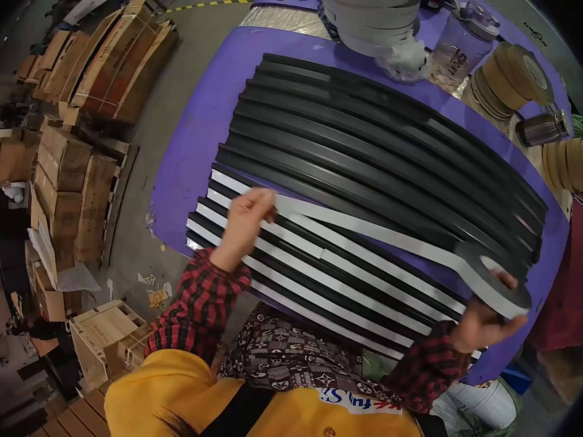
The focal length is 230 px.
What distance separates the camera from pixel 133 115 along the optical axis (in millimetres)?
1315

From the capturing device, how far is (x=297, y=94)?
15.97 inches

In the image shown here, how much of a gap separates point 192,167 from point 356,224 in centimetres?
36.7

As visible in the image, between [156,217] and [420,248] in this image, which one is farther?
[156,217]

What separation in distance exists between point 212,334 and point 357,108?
1.556 ft

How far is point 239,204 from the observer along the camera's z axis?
0.309m

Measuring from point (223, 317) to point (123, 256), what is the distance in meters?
1.679

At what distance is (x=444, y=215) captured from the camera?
13.67 inches

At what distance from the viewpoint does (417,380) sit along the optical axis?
223 millimetres

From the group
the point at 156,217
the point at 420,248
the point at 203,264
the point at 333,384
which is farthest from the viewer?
the point at 156,217

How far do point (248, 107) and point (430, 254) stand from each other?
428mm

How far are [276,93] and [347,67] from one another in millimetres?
164

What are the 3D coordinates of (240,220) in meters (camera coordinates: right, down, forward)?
(-0.071, 0.003, 0.307)

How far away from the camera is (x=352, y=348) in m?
0.506

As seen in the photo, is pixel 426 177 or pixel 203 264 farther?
pixel 426 177

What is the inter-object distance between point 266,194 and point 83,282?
199.9 cm

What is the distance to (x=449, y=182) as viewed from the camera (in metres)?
0.345

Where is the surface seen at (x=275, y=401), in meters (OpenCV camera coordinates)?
(-0.012, 0.179, 0.166)

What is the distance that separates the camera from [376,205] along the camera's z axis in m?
0.377

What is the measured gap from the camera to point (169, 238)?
475mm

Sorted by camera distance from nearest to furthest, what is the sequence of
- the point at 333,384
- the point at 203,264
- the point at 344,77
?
the point at 333,384
the point at 203,264
the point at 344,77

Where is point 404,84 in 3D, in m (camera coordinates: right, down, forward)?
(0.242, -0.286, 0.369)
